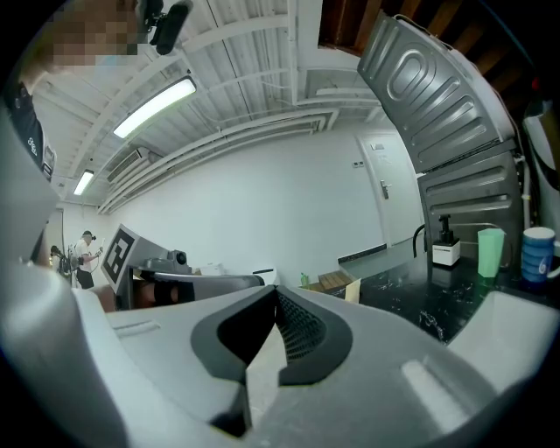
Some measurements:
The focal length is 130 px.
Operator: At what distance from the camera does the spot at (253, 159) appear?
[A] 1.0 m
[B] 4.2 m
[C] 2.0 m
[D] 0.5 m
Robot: C
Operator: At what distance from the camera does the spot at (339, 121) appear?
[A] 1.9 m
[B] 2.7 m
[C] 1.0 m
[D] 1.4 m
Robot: A
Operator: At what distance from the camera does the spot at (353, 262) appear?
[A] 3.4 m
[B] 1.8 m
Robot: B
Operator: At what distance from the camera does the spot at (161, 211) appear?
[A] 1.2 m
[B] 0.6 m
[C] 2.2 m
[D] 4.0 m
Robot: C
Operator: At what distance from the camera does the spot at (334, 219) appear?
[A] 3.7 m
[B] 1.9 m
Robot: B
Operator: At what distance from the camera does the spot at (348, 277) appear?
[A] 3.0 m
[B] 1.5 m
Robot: B
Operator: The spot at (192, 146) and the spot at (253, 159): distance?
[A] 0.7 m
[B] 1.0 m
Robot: B
